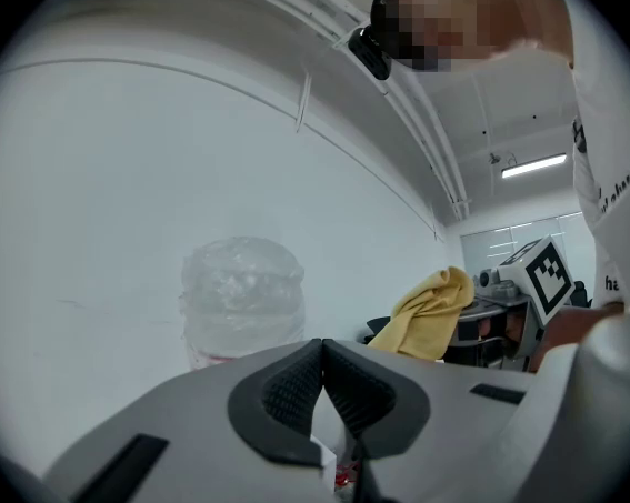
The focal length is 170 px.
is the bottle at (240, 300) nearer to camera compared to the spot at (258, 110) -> yes
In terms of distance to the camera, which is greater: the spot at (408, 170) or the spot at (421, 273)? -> spot at (408, 170)
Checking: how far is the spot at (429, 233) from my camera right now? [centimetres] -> 197
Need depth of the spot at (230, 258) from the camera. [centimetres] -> 25
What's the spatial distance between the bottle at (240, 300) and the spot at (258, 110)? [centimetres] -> 82
